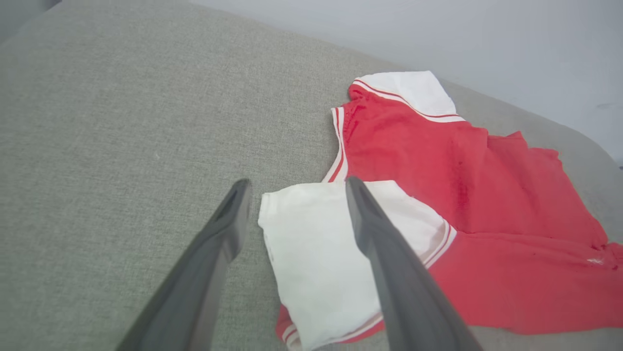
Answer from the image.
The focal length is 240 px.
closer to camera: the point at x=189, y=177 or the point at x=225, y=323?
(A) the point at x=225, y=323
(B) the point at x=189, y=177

A

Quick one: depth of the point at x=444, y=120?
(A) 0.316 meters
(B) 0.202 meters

A

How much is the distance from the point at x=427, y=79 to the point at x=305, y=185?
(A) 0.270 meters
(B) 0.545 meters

A

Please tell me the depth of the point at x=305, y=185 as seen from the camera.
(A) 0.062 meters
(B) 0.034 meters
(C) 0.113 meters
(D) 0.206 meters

D

